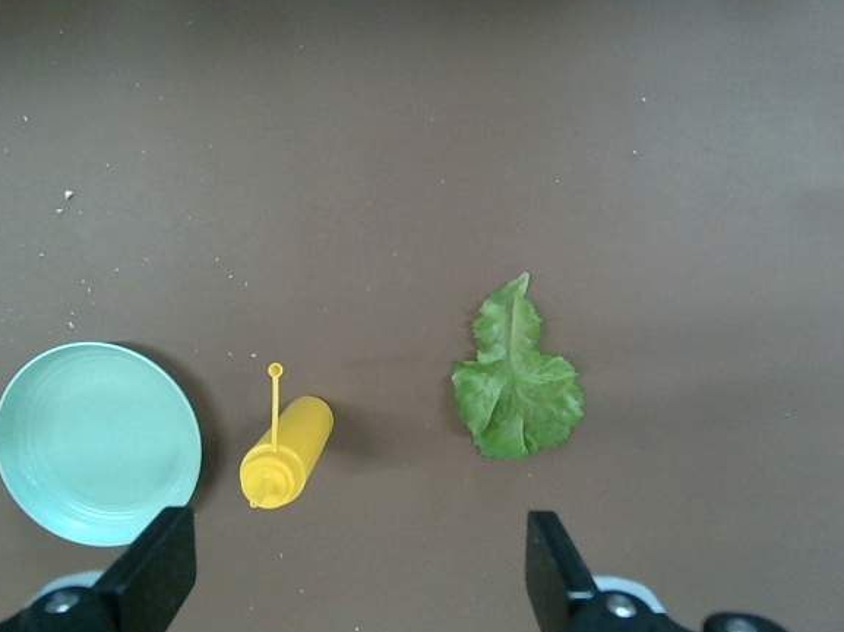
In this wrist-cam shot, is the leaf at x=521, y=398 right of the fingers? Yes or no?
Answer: Yes.
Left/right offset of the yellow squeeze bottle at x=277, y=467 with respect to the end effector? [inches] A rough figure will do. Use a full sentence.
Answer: The left-right offset of the yellow squeeze bottle at x=277, y=467 with respect to the end effector is 3 in to the left.
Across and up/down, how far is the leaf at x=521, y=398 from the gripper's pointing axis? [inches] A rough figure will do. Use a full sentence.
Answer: To line the gripper up with the leaf at x=521, y=398 in its own frame, it should move 5 in to the right and 2 in down.
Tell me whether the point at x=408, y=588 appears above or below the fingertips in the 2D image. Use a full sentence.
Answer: The point at x=408, y=588 appears below the fingertips in the 2D image.
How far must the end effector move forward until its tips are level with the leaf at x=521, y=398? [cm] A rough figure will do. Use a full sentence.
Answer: The remaining forward travel before the fingers are even with the leaf at x=521, y=398 is 35 cm.
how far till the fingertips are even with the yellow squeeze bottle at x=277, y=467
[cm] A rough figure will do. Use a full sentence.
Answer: Looking down the gripper's axis, the fingertips are behind the yellow squeeze bottle at x=277, y=467 by 22 cm.
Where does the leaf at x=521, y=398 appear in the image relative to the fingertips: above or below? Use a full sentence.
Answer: In the image, the leaf at x=521, y=398 is above the fingertips.
